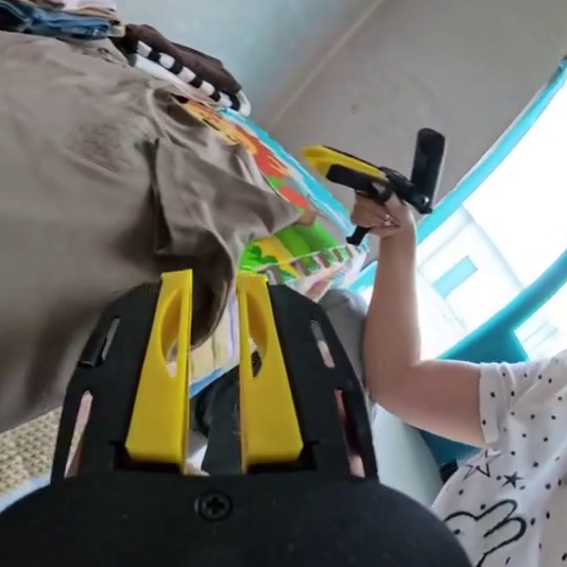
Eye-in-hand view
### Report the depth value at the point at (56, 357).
~14 centimetres

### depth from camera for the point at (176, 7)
~82 centimetres

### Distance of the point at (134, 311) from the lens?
~9 centimetres

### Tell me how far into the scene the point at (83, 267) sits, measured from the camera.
~18 centimetres

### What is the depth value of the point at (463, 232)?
~195 centimetres

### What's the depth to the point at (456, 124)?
~153 centimetres

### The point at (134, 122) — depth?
~35 centimetres

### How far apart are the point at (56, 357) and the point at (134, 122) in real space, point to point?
~36 centimetres

